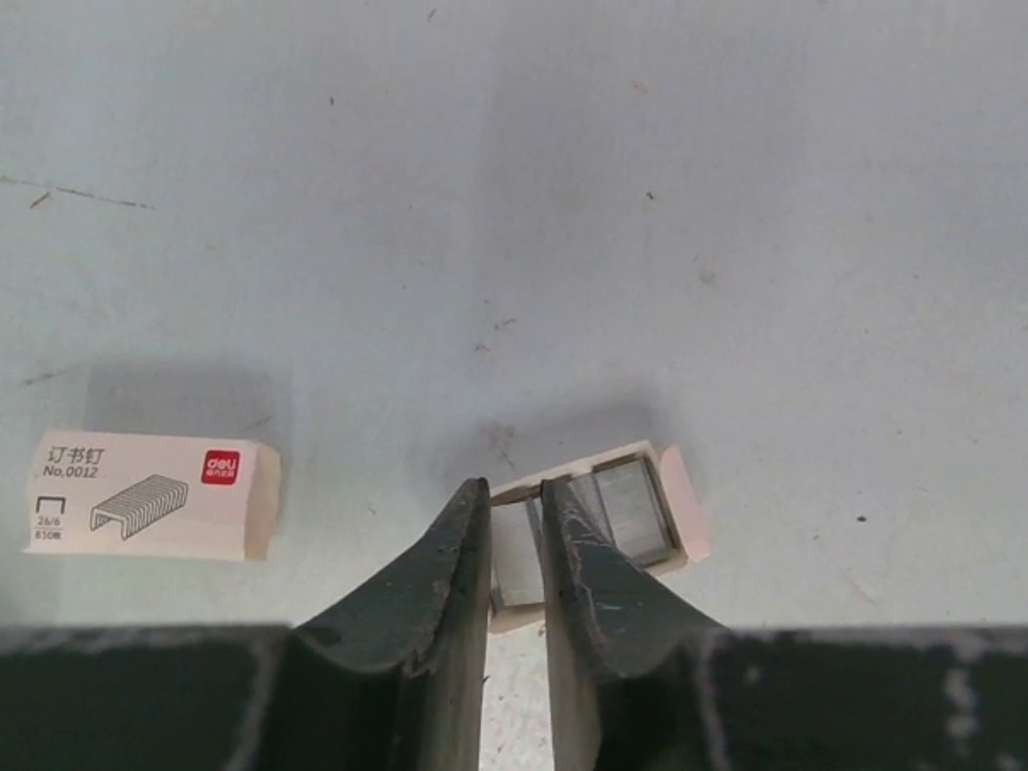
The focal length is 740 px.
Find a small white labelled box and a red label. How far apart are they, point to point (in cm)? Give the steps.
Small white labelled box: at (138, 495), depth ≈ 17.3 cm
Red label: at (219, 464), depth ≈ 17.6 cm
Difference in the image plane ≈ 1.9 cm
Depth difference = 17.6 − 17.3 = 0.3 cm
Total distance = √(difference in the image plane² + depth difference²) = √(1.9² + 0.3²) = 1.9 cm
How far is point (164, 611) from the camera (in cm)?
19.4
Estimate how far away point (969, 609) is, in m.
0.197
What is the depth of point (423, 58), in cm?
19.6
